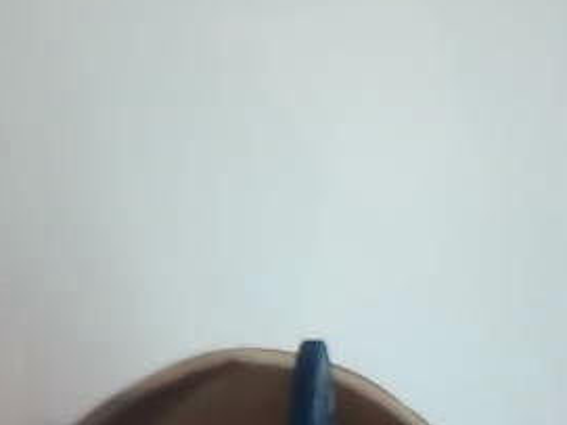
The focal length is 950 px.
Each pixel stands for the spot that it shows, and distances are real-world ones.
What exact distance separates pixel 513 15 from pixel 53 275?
0.18 meters

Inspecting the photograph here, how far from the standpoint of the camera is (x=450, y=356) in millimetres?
265

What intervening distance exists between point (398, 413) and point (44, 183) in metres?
0.13

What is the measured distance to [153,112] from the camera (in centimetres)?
27.0

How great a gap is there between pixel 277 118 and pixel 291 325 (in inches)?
2.46

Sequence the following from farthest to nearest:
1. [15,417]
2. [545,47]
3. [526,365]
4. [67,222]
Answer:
1. [545,47]
2. [526,365]
3. [67,222]
4. [15,417]

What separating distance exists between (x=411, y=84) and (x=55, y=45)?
10.8 cm

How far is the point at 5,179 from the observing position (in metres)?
0.25

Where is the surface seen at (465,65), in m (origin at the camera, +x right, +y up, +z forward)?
(0.060, 0.048, 0.310)

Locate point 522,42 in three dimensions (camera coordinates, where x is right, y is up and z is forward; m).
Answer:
(0.083, 0.059, 0.322)

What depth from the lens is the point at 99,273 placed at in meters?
0.25

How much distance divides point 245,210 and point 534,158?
10.0 centimetres

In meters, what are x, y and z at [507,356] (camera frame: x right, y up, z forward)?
(0.064, -0.041, 0.270)

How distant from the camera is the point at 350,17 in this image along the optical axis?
0.997 ft

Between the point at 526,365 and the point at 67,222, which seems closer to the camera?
the point at 67,222

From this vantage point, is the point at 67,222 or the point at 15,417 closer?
the point at 15,417

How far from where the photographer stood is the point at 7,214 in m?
0.25

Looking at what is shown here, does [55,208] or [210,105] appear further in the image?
[210,105]

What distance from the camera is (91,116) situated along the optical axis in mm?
264

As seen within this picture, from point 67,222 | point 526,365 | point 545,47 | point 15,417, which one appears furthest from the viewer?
point 545,47

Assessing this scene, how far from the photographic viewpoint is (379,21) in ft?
1.01

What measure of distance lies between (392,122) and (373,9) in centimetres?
4.2

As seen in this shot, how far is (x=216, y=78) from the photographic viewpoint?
0.920 ft
